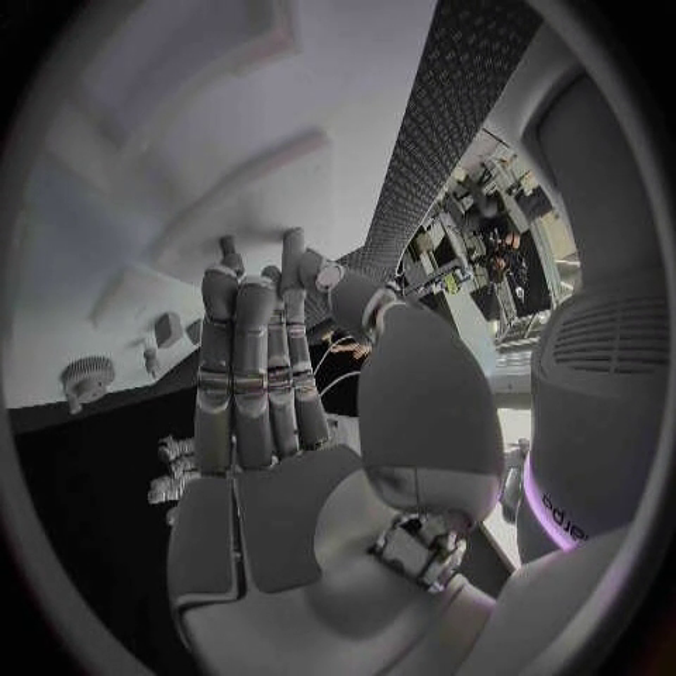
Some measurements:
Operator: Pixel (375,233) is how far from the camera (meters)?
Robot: around 0.22 meters
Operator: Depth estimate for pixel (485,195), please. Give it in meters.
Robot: around 1.42 meters
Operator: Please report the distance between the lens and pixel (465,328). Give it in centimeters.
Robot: around 287 centimeters
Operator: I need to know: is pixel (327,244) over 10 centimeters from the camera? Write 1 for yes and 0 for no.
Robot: 1
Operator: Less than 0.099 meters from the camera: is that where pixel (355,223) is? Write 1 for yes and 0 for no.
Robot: 0
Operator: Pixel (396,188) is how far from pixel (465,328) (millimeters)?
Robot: around 3544 millimeters
